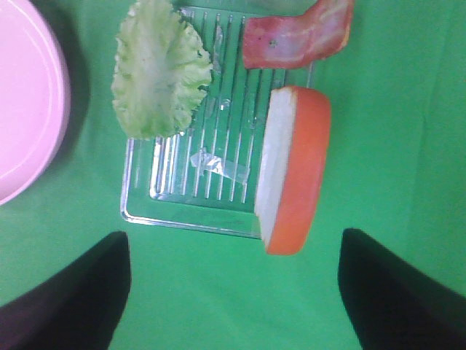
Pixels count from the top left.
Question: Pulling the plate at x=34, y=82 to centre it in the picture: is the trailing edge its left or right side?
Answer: left

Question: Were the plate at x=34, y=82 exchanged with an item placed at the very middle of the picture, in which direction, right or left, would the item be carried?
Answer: left

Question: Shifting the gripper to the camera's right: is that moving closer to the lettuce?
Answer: no

